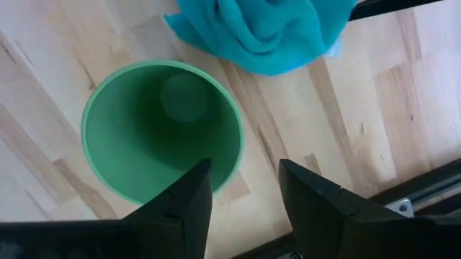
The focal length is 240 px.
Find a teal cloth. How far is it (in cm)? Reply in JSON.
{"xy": [269, 34], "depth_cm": 18.5}
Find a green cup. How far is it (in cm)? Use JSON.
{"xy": [162, 119], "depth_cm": 22.7}
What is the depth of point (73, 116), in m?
0.24
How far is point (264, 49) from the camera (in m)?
0.19
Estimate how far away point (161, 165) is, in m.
0.17
